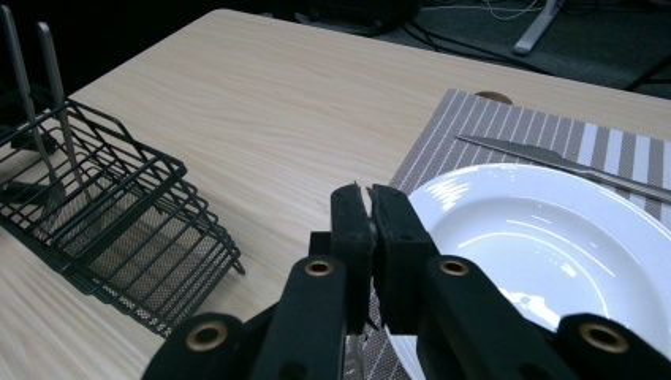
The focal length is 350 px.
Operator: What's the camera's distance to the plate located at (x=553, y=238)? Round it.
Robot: 27 cm
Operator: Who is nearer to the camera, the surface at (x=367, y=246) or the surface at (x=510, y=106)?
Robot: the surface at (x=367, y=246)
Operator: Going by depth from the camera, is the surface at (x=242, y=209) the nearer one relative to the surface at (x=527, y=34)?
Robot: yes
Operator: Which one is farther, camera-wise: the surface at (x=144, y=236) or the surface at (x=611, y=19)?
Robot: the surface at (x=611, y=19)
